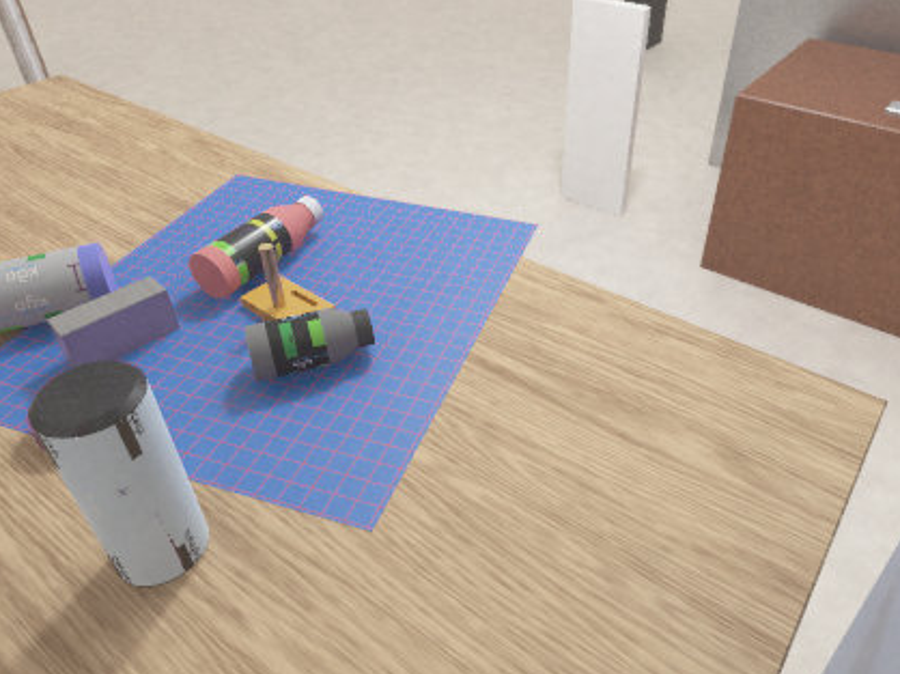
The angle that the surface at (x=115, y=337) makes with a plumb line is 0°.
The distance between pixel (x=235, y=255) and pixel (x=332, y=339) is 6 in.
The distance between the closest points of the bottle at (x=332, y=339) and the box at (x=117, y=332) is 3 in.
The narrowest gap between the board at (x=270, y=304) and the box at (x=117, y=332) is 2 in.
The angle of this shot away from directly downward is 50°.
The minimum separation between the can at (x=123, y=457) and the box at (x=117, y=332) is 7 in.
